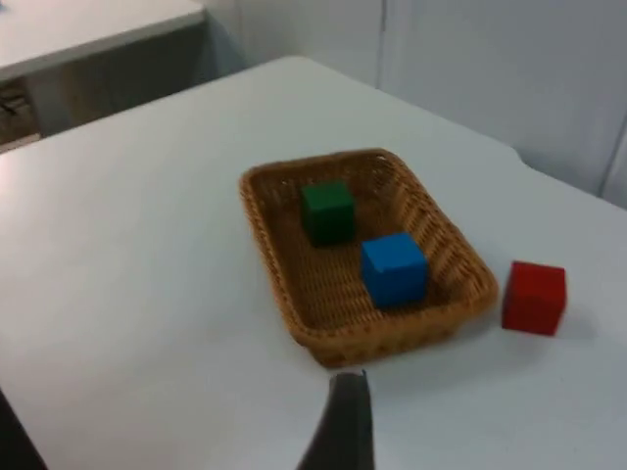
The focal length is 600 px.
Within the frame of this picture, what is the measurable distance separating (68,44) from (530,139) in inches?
33.28

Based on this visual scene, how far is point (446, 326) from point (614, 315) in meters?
0.185

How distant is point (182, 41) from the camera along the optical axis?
135.4 centimetres

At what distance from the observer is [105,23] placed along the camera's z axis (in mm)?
1206

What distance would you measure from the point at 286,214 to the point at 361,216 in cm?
9.0

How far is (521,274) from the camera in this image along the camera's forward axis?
567mm

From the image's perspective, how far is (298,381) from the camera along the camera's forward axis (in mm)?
536

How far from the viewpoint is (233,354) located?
561mm

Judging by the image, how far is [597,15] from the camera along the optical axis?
67.7cm

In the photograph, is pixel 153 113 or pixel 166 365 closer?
pixel 166 365

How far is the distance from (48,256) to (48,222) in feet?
0.216

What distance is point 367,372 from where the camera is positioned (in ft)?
1.779

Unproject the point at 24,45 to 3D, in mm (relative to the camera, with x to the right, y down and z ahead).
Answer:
(-536, -385, 1120)

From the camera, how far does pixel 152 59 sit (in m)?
1.344

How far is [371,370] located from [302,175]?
264mm

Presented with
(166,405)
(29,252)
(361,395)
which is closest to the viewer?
(361,395)

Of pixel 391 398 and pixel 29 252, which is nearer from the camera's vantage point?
pixel 391 398

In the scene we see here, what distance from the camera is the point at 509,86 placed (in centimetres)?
80.4

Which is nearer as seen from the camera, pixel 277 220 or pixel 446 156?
pixel 277 220

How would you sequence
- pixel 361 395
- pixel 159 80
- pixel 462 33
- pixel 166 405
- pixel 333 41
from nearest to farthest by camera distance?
pixel 361 395 → pixel 166 405 → pixel 462 33 → pixel 333 41 → pixel 159 80

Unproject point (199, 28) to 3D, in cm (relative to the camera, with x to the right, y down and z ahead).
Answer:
(-24.8, -49.1, 132.2)

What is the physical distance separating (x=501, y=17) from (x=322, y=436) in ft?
2.593

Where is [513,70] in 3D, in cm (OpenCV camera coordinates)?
(26.4, -23.8, 79.1)
